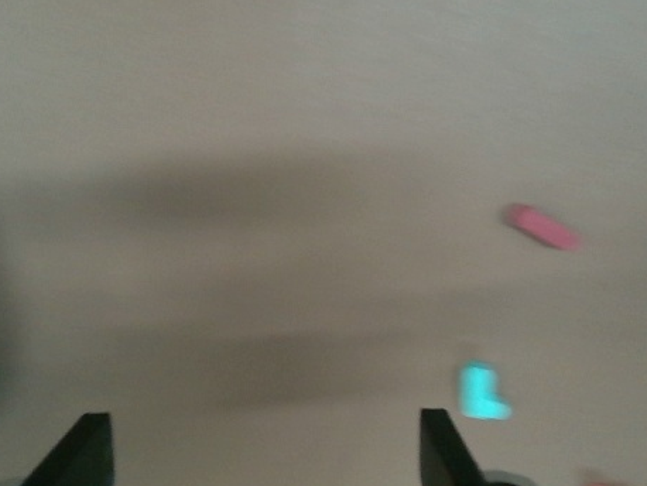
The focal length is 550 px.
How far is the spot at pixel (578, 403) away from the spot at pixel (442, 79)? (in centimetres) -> 16.2
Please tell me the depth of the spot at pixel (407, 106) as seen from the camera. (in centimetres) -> 22.5
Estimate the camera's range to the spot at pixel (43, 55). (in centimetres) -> 22.0
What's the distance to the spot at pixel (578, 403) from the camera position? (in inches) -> 10.3
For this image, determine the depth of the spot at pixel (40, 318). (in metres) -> 0.253
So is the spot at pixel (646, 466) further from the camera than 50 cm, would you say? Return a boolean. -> False
